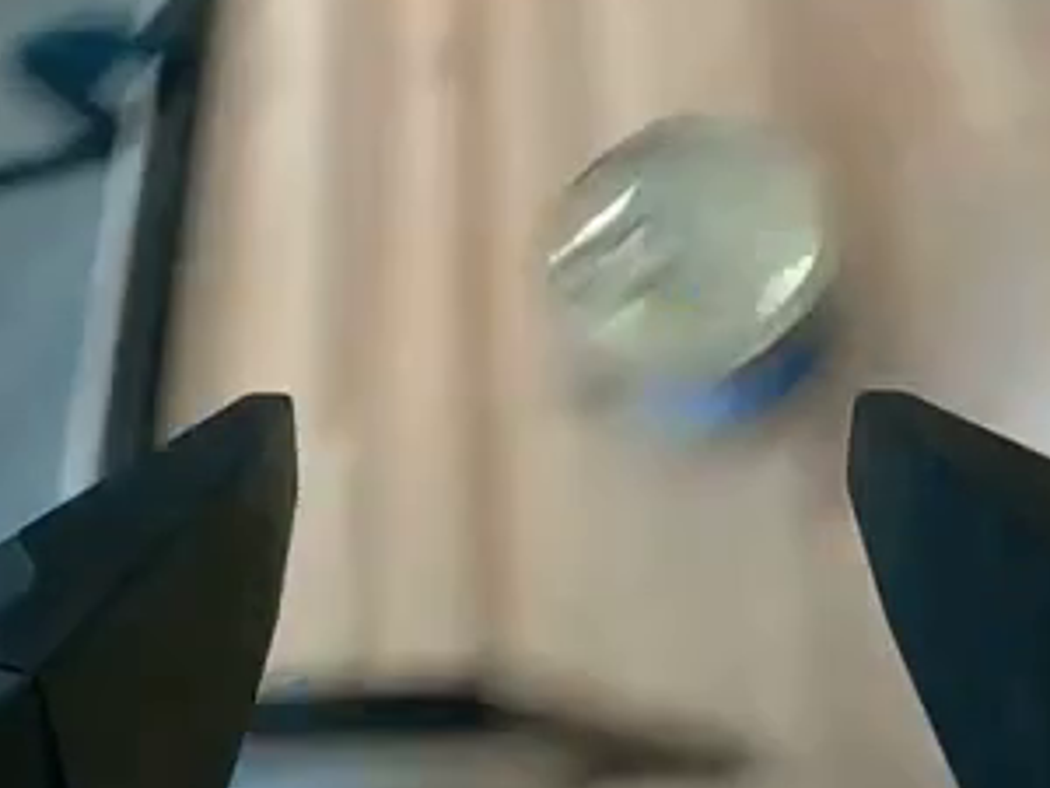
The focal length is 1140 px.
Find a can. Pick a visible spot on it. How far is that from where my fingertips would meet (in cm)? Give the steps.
Where the fingertips would meet: at (588, 450), depth ≈ 11.0 cm
Can: at (691, 253), depth ≈ 33.0 cm
Ahead = object depth - fingertip depth = 33.0 - 11.0 = 22.0 cm
Right of the fingertips ≈ 5.0 cm
Down from the fingertips ≈ -1.9 cm
Straight-line distance = √(ahead² + right² + down²) = √(22.0² + 5.0² + (-1.9)²) = 22.6 cm
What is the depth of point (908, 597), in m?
0.096
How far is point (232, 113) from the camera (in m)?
0.496
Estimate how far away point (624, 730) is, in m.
0.321
